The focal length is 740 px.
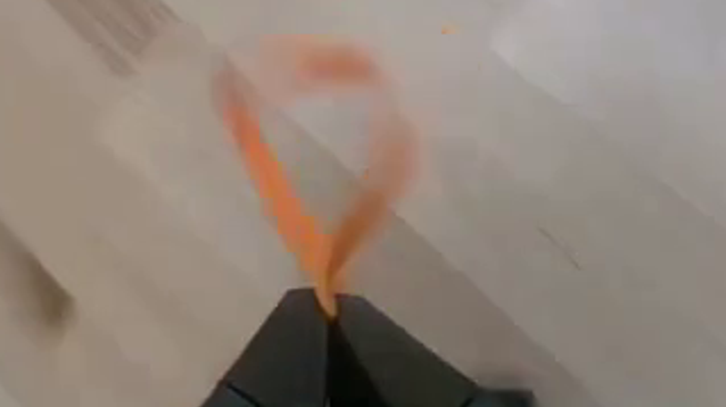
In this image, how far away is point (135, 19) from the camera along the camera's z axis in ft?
0.709

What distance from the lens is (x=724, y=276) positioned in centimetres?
17.8

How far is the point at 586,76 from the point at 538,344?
66mm

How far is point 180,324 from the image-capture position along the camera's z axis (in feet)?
0.722

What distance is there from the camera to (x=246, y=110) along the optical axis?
0.683 feet

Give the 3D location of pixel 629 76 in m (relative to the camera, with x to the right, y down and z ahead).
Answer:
(0.061, -0.030, 0.180)

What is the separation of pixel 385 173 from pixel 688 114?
0.235 ft

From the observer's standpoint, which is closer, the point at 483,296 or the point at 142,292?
the point at 483,296

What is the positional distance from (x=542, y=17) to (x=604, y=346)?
0.081 metres

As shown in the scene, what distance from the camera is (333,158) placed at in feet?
0.663

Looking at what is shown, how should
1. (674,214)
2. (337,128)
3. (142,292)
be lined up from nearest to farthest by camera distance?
1. (674,214)
2. (337,128)
3. (142,292)

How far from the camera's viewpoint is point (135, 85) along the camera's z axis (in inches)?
8.59

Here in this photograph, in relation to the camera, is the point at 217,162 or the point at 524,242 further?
the point at 217,162

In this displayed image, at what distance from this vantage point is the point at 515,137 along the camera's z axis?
188 mm

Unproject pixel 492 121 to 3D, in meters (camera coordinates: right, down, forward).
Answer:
(0.031, -0.020, 0.190)

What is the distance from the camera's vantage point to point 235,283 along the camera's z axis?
214 mm

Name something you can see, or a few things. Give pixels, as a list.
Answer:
- orange rubber band [306,153]

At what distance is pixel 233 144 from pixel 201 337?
0.194 feet
